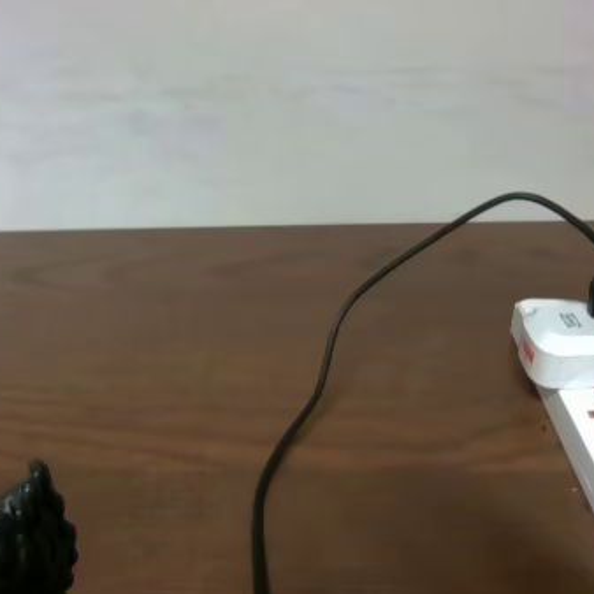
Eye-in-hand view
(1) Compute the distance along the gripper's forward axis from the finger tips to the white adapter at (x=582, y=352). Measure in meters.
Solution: About 0.214m.
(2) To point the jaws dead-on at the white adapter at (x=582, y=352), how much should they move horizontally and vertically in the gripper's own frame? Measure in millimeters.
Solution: Move 140mm right and 83mm down.
